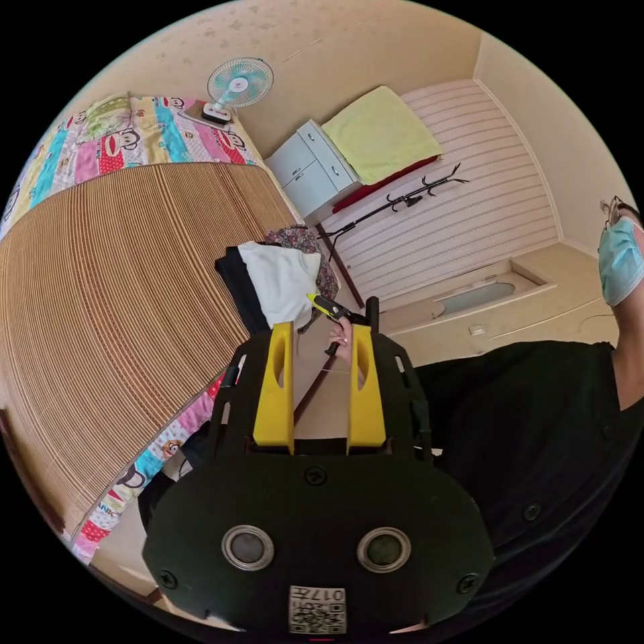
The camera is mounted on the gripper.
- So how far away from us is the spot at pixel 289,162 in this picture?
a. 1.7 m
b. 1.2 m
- a.
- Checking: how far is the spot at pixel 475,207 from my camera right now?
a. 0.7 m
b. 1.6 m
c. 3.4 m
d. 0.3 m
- b.
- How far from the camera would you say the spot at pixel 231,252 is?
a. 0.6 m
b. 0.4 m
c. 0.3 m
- a.
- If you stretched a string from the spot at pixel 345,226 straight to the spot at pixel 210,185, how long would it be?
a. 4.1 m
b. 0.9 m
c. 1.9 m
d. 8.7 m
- c.
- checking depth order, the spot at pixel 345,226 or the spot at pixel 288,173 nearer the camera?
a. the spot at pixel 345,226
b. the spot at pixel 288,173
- b.
